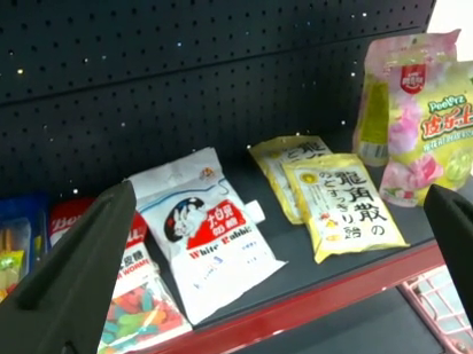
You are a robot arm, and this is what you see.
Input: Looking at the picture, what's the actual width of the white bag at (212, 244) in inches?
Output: about 4.8 inches
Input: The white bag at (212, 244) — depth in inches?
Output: about 18.9 inches
